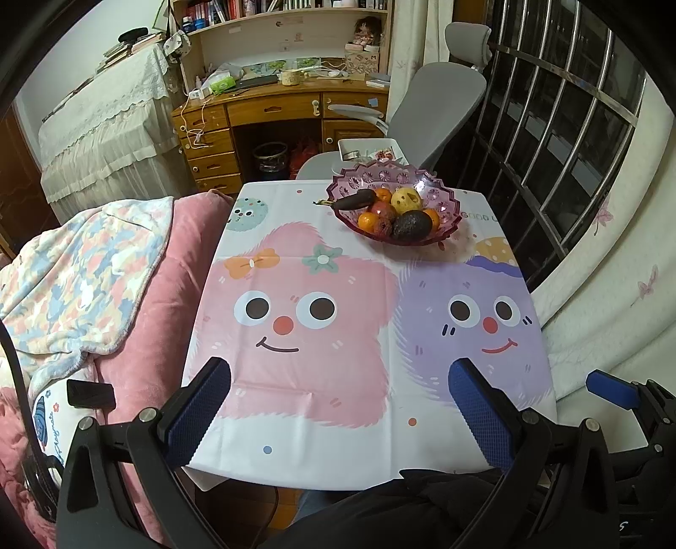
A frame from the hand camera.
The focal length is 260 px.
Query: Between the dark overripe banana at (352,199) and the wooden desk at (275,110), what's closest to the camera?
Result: the dark overripe banana
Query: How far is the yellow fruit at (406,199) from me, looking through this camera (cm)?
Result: about 49.8 centimeters
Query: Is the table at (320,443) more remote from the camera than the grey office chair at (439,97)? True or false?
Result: false
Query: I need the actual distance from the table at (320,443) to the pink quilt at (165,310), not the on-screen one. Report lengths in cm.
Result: about 52.5 centimeters
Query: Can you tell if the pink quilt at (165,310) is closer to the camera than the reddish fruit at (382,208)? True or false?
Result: false
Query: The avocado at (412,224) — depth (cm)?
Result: about 41.8 centimeters
